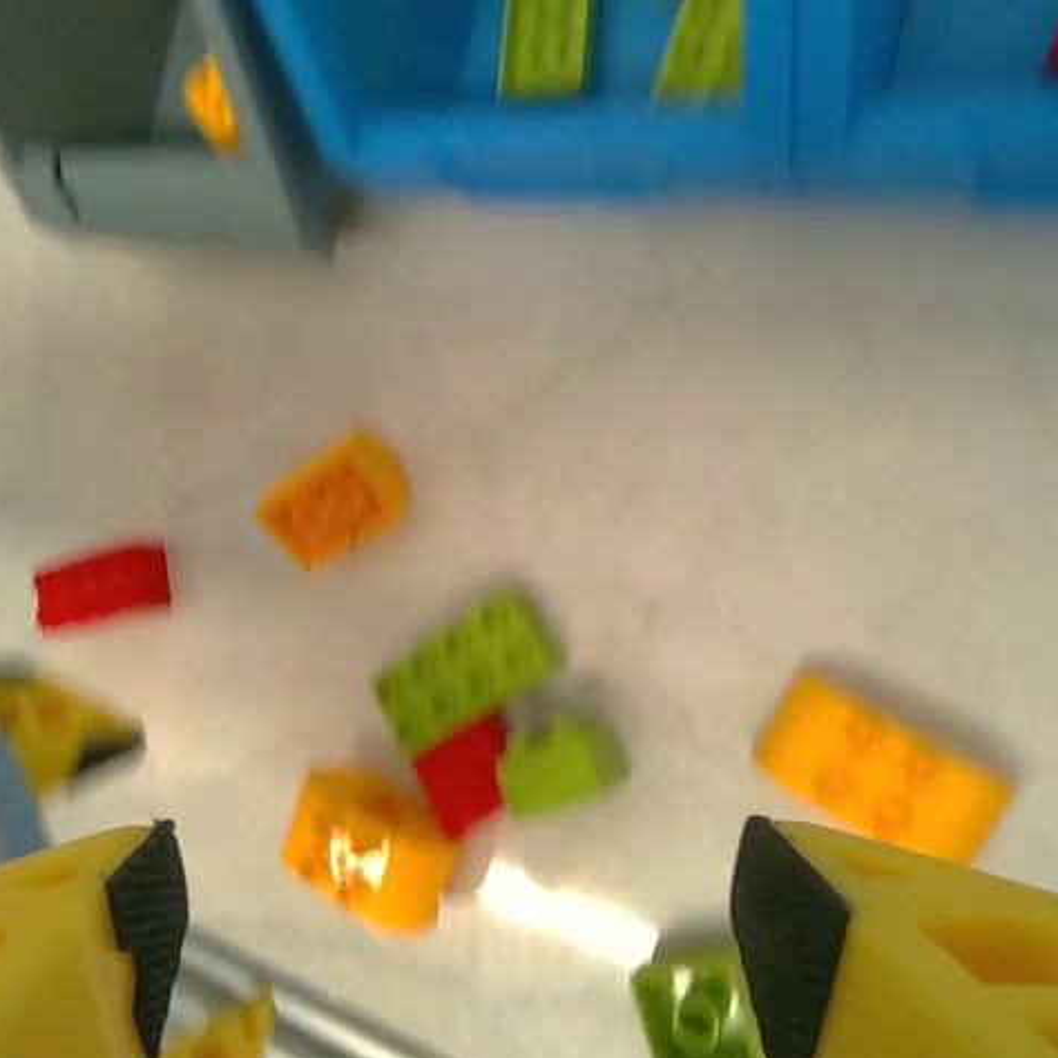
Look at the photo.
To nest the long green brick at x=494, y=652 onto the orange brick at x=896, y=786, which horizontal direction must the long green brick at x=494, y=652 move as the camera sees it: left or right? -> right
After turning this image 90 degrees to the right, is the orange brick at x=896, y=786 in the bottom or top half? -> bottom
